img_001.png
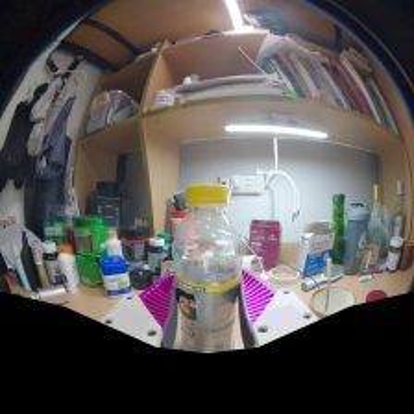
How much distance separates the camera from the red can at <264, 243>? About 481 millimetres.
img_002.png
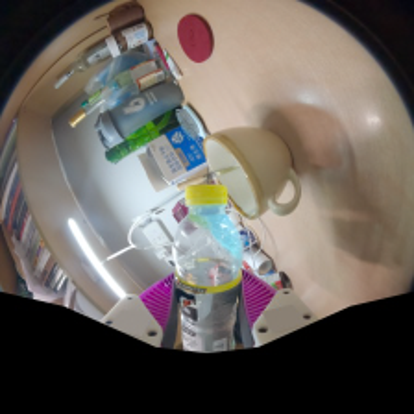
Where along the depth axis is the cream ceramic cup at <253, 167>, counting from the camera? About 121 millimetres.
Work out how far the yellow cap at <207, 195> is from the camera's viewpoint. About 107 millimetres.
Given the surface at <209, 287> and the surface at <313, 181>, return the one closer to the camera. The surface at <209, 287>.
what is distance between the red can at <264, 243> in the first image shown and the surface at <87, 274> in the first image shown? About 515 millimetres.
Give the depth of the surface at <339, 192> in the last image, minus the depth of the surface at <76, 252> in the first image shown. -171 millimetres.
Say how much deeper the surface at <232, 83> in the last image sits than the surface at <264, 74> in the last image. About 53 millimetres.
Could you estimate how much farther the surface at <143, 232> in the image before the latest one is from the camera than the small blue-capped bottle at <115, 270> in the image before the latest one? About 164 millimetres.
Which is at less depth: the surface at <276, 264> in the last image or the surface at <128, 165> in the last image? The surface at <276, 264> in the last image.
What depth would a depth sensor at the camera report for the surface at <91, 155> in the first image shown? About 557 millimetres.
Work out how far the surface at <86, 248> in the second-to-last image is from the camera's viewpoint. About 279 millimetres.
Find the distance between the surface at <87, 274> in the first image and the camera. About 278 millimetres.
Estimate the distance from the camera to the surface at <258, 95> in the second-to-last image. About 296 millimetres.
